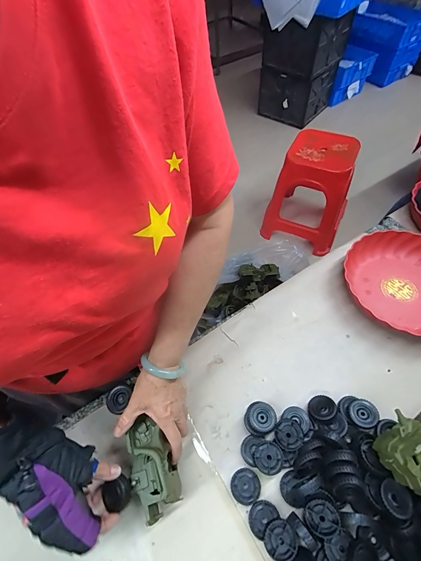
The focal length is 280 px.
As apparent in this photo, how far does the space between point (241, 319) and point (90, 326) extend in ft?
1.27

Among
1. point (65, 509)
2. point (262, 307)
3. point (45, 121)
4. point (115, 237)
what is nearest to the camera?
point (45, 121)

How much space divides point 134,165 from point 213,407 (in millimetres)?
431

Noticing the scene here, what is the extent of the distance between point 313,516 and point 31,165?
50.1cm

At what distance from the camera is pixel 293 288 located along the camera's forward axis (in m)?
0.60

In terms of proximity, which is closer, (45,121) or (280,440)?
(45,121)

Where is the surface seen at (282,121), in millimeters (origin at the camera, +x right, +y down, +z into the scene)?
(646, -1426, 2469)

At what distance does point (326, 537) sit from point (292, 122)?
2716 millimetres

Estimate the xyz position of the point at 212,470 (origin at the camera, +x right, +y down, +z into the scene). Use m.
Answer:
(0.003, 0.299, 0.433)

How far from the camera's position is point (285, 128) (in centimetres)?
248.5

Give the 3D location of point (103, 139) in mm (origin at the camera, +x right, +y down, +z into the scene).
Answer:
(-65, -86, 167)

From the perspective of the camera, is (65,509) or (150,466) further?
(150,466)

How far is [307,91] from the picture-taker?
7.185 feet

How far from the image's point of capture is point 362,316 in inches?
22.22

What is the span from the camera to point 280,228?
1555 mm

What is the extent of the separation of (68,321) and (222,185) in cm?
20.7

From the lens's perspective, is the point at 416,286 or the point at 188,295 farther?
the point at 416,286

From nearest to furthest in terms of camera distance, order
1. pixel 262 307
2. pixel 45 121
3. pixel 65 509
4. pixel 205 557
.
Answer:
pixel 45 121, pixel 65 509, pixel 205 557, pixel 262 307

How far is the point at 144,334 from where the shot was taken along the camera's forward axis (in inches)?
14.83

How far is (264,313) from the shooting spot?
57.6 cm

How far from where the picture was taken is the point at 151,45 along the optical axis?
0.538 ft

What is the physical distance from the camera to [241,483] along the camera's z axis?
42.1cm

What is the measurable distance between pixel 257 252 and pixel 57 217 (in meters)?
1.25
